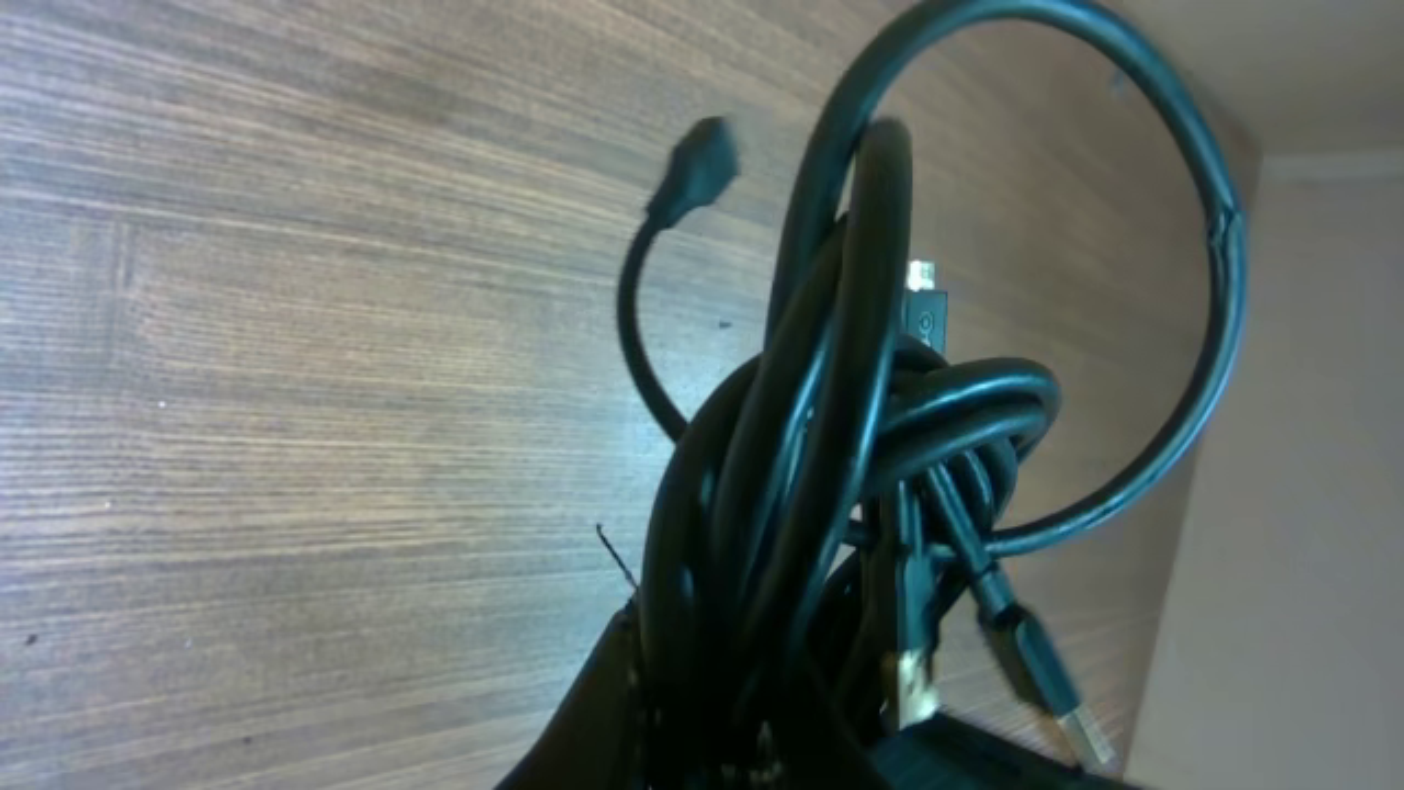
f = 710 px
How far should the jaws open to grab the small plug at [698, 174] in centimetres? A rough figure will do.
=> 3 centimeters
